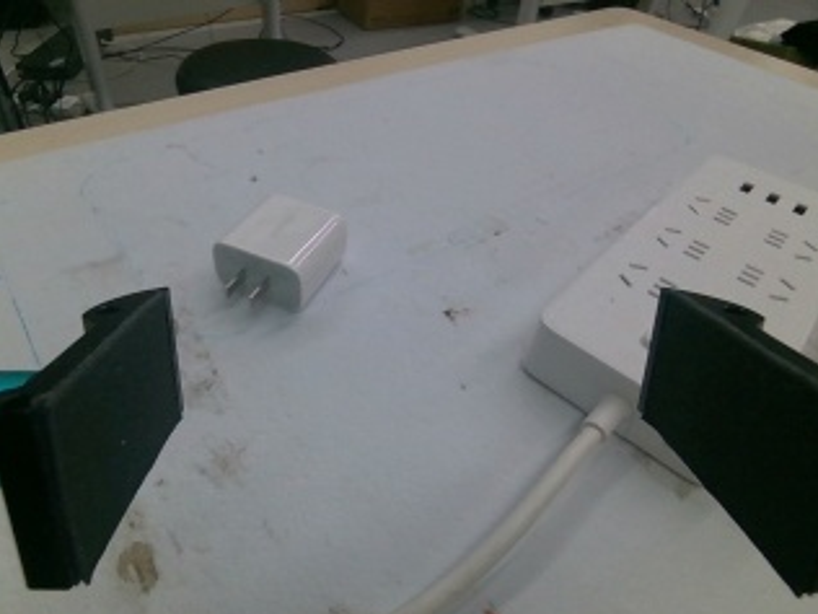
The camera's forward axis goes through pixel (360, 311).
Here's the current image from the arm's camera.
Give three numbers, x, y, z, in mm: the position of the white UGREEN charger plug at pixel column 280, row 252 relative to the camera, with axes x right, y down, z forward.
(-36, -26, 253)

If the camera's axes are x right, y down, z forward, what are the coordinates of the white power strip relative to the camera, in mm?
(194, -36, 279)

